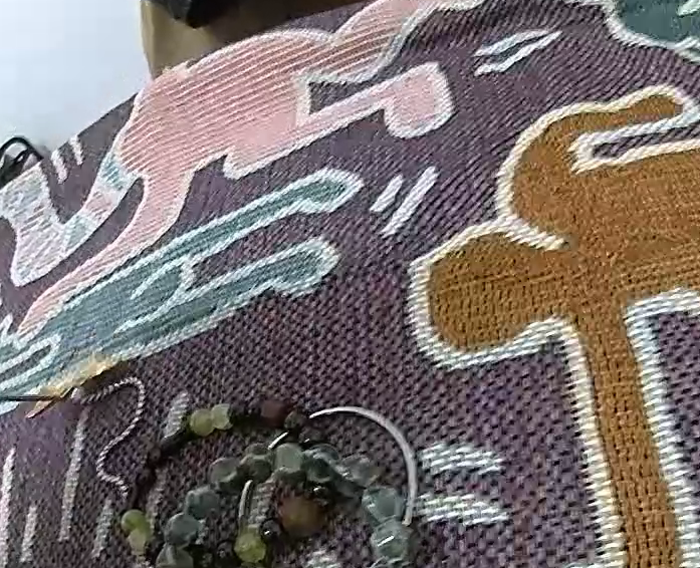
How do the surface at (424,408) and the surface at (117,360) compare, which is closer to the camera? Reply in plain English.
Looks like the surface at (424,408).
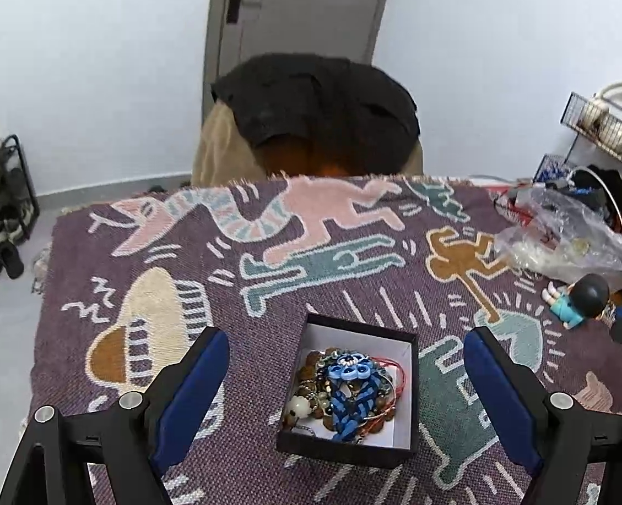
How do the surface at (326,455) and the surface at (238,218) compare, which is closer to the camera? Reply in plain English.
Looks like the surface at (326,455).
